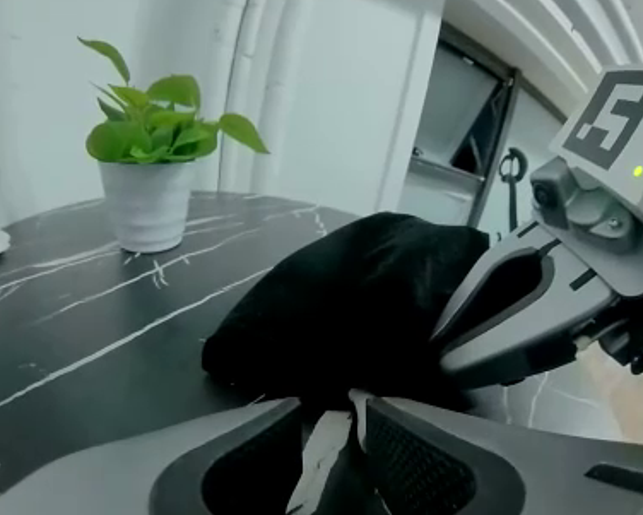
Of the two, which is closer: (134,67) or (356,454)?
(356,454)

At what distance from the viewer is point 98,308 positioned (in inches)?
6.57

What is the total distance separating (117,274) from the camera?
212 millimetres

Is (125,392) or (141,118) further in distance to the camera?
(141,118)

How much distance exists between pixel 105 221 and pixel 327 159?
0.84 meters

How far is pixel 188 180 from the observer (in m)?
0.27

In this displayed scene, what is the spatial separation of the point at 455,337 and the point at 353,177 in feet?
3.34

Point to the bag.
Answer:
[341, 291]

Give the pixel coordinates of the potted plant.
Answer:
(154,147)

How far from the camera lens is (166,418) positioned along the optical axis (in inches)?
4.27

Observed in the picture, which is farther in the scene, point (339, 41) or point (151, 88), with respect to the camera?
point (339, 41)

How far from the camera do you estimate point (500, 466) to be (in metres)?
0.04

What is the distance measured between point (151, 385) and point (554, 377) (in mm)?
325

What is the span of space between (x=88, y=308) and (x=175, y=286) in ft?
0.25

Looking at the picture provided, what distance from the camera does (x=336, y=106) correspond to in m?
0.93

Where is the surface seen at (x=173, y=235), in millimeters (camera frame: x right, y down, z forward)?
(-170, -27, 276)

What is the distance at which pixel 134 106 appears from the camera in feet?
0.64

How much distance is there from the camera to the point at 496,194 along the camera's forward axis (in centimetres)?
168.6

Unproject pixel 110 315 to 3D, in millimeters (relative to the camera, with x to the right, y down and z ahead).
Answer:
(-162, 42, 164)
